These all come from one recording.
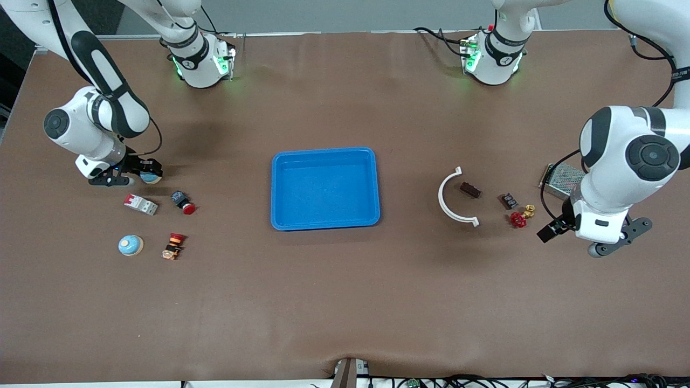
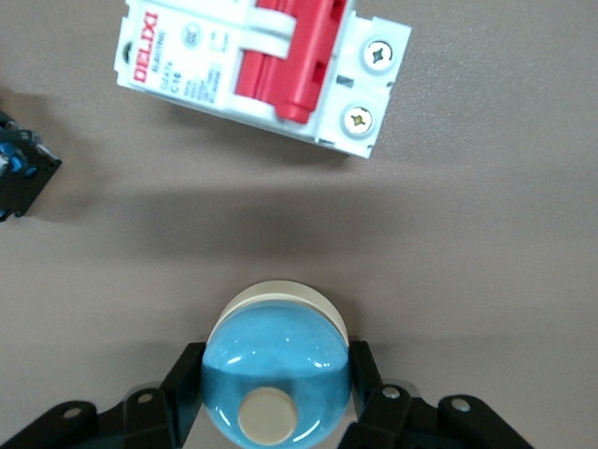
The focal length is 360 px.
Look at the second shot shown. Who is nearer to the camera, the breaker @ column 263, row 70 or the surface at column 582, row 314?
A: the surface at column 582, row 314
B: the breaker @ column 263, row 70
B
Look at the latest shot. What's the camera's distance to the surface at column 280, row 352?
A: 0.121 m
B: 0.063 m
A
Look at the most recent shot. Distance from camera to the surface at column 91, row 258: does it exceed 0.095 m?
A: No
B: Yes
B
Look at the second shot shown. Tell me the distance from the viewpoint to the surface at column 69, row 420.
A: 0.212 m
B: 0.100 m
B
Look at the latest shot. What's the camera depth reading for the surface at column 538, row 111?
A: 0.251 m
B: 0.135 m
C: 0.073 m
B
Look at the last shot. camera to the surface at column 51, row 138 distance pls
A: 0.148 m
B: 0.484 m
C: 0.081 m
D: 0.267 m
A
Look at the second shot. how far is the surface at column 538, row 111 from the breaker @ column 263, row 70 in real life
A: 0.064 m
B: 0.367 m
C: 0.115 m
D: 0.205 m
C
